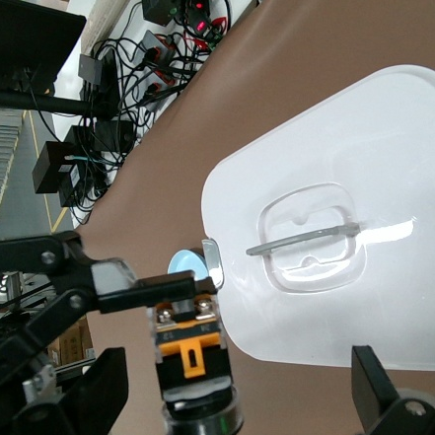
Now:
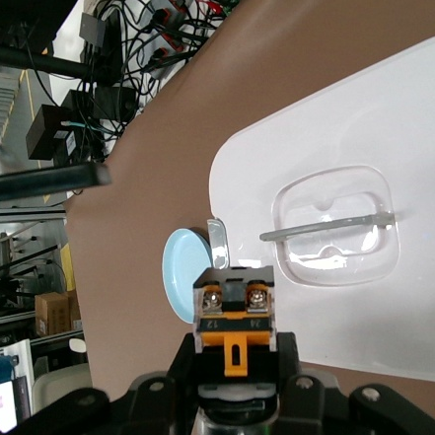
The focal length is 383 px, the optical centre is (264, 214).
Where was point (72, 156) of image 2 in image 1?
[76, 188]
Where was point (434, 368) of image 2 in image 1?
[403, 358]
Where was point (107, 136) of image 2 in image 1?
[108, 167]
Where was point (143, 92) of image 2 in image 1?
[140, 124]
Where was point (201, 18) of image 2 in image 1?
[189, 54]
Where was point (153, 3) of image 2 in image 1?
[144, 43]
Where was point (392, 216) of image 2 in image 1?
[357, 226]
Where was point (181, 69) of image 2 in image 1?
[173, 101]
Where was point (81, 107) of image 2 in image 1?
[83, 141]
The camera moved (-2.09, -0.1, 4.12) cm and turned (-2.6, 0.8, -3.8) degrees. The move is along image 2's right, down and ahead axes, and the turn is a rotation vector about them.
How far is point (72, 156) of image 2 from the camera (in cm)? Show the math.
In image 1: (76, 188)
Lens distortion: small
With the camera's turn undone = (76, 188) rotated by (2.6, -0.8, 3.8) degrees = (71, 157)
Disparity in x = 71 - 72 = -1 px, too small to triangulate
Depth by eye ~ 113.7 cm
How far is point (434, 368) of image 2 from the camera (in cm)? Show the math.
In image 1: (403, 358)
Lens distortion: small
With the camera's turn undone = (403, 358) rotated by (2.6, -0.8, 3.8) degrees = (386, 346)
Disparity in x = 386 - 434 = -48 px
Pixels from centre = 386 - 264 = 122 px
Depth = (focal length * move right - pixels from centre * move ahead) / disparity = (383 * (-2.09) - 122 * 4.12) / (-48) = (-800.47 - 502.64) / (-48) = -1303.11 / (-48) = 27.1 cm
